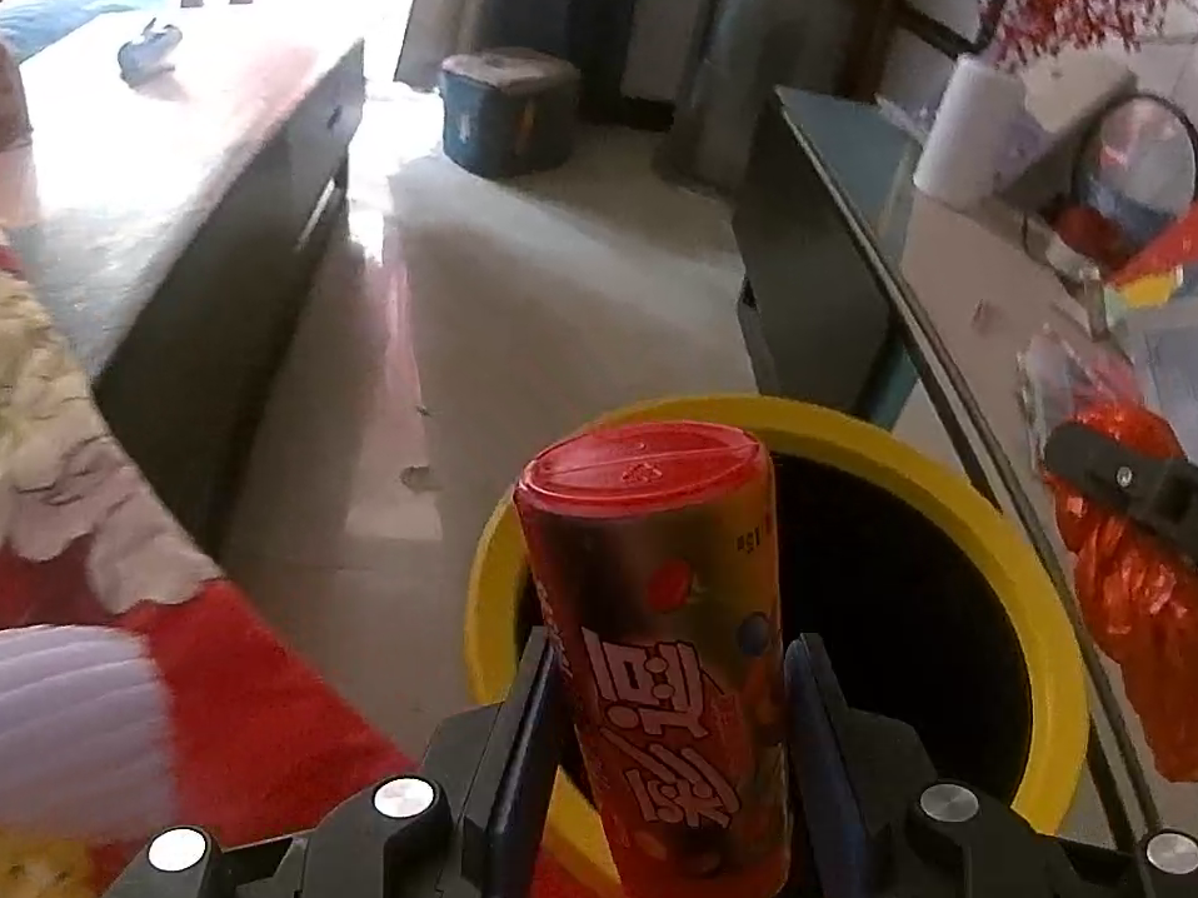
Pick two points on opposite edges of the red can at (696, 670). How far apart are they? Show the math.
Actual size ≈ 2.9 cm
Edge pixels: (565, 678), (782, 666)
Size in pixels = sqrt((782 - 565)^2 + (678 - 666)^2) = 217 px
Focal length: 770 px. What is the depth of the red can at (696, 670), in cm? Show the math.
Depth = focal length * actual size / size in pixels = 770 * 2.9 / 217 = 10.3 cm
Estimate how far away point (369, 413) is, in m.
1.071
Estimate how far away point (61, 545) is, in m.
0.180
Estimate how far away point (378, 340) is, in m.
1.191
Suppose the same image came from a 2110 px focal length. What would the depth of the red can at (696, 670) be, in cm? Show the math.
Depth = focal length * actual size / size in pixels = 2110 * 2.9 / 217 = 28.2 cm
